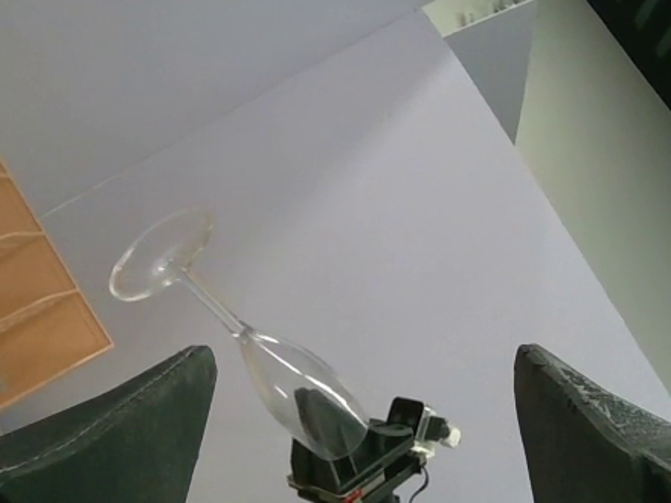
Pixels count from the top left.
- sensor-to-point <648, 162> distance (m): 2.122
- closer to camera (point <478, 206> vs point <654, 348>): point <478, 206>
- camera-to-point <592, 209> distance (m): 2.113
